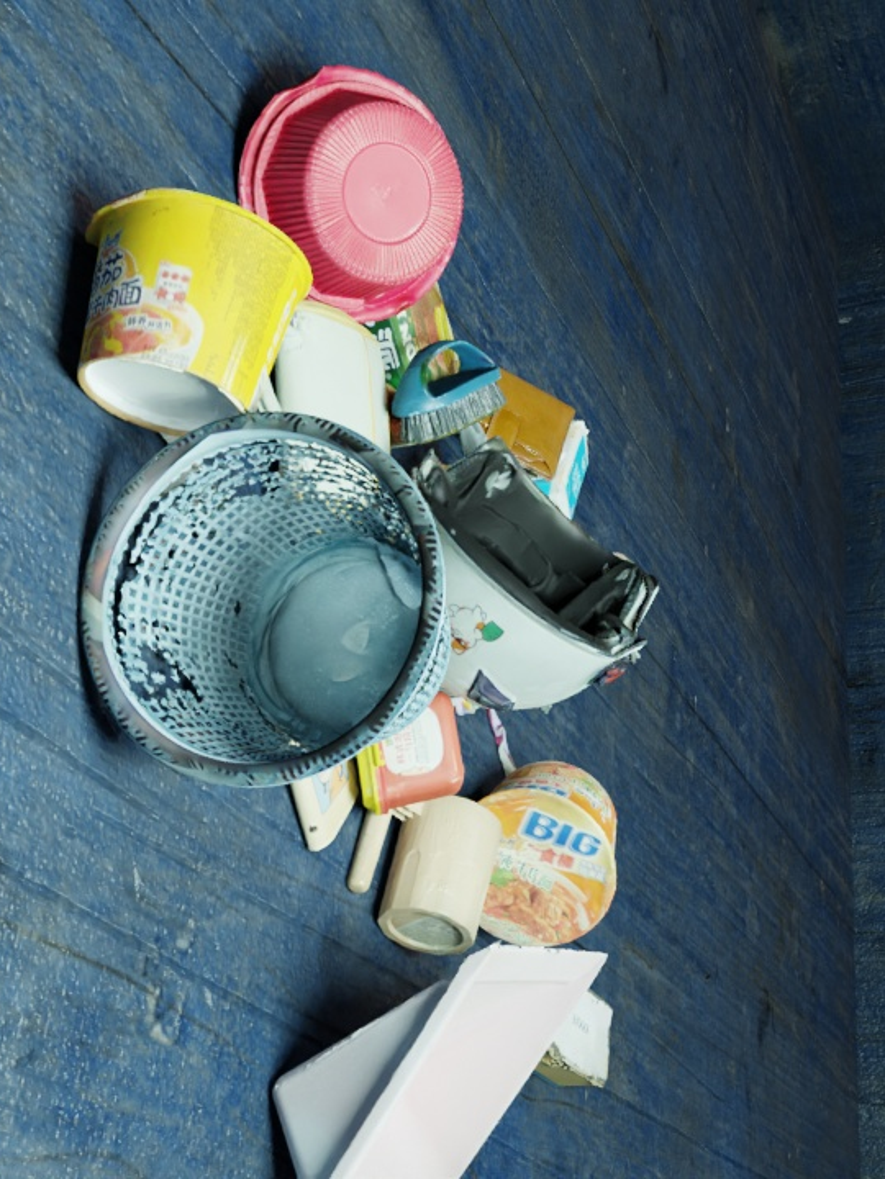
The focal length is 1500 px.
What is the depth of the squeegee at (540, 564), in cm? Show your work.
Edges: (479, 423), (479, 704)
Actual span ~ 25.7 cm
Span in the image = 704 - 423 = 281 px
Depth = focal length * actual span / span in the image = 1500 * 25.7 / 281 = 137.2 cm
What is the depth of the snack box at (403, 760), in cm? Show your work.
Edges: (357, 768), (459, 740)
Actual span ~ 8.2 cm
Span in the image = sqrt((459 - 357)**2 + (768 - 740)**2) = 106 px
Depth = focal length * actual span / span in the image = 1500 * 8.2 / 106 = 116.0 cm
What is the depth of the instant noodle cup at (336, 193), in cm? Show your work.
Edges: (273, 96), (427, 291)
Actual span ~ 19.0 cm
Span in the image = sqrt((427 - 273)**2 + (291 - 96)**2) = 248 px
Depth = focal length * actual span / span in the image = 1500 * 19.0 / 248 = 114.9 cm
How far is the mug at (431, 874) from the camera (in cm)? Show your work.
Edges: (459, 796), (419, 952)
Actual span ~ 12.9 cm
Span in the image = sqrt((459 - 419)**2 + (952 - 796)**2) = 161 px
Depth = focal length * actual span / span in the image = 1500 * 12.9 / 161 = 120.2 cm
